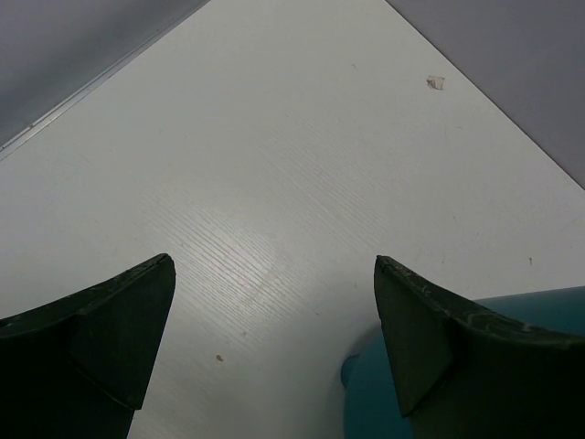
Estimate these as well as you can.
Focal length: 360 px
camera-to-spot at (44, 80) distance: 323 mm.
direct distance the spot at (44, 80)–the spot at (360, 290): 362 mm.
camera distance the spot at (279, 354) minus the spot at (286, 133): -60 mm.
